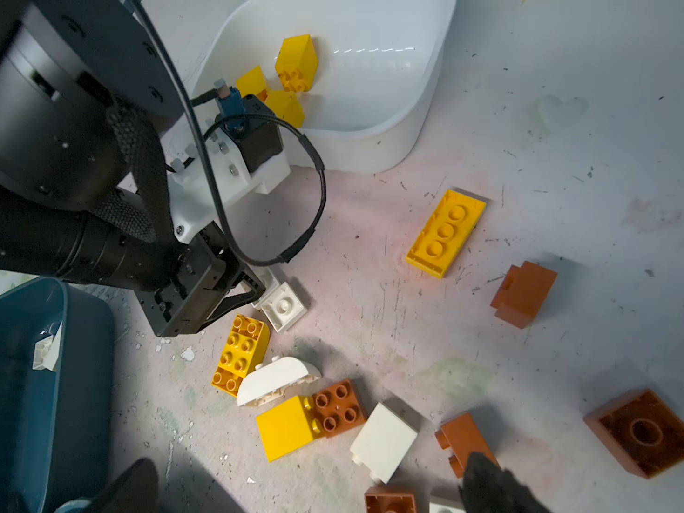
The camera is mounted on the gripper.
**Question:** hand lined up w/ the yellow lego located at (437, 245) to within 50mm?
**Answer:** Nope

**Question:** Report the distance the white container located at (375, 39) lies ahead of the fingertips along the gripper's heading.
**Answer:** 34.2cm

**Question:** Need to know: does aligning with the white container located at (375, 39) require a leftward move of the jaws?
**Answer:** Nope

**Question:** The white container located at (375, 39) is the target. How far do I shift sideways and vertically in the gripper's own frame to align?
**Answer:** Right 8.0cm, up 15.9cm

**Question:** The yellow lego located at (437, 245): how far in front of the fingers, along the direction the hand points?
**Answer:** 17.6cm

